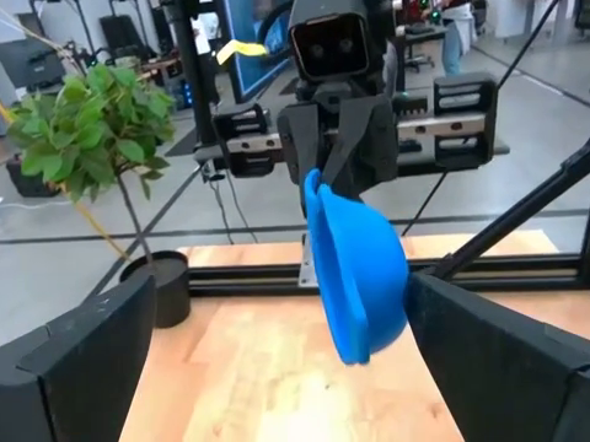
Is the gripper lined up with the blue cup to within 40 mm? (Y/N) Y
